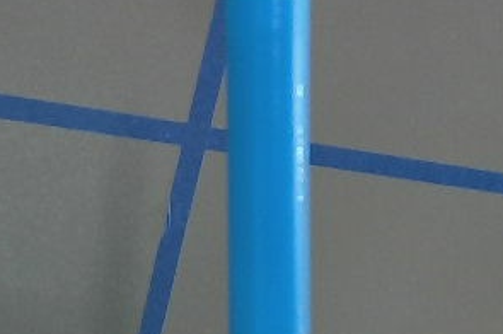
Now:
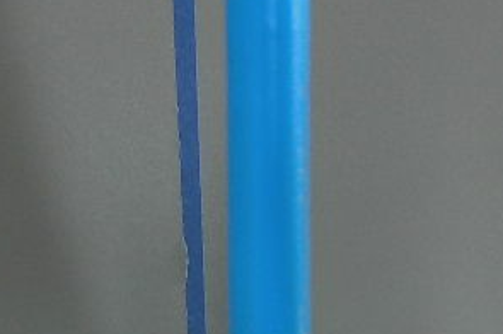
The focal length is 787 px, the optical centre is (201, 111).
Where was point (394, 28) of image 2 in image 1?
[371, 315]
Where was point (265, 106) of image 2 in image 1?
moved
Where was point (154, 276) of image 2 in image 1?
out of view
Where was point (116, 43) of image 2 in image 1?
[86, 286]
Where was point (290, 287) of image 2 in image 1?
moved
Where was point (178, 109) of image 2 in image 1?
out of view
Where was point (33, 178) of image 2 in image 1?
out of view
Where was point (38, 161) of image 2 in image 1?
out of view
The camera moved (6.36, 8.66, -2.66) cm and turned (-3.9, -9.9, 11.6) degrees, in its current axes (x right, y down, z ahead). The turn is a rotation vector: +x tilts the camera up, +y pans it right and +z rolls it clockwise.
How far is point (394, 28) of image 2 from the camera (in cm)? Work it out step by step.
Same point in image 1: (371, 315)
Lens distortion: small
Without the rotation = (371, 315) rotated by (3.9, 9.9, -11.6) degrees = (551, 215)
Disparity in y = 215 − 28 = 187 px
Pixels from centre = 215 − 111 = 104 px
Depth = (focal length × move down − pixels from centre × move ahead) / disparity = (787 × 8.66 − 104 × (-2.66)) / 187 = (6815.42 − (-276.64)) / 187 = 7092.06 / 187 = 37.9 cm
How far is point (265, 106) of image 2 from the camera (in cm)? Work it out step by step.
Same point in image 1: it moved, so can't triangulate
Estimated depth ≈ 13.3 cm
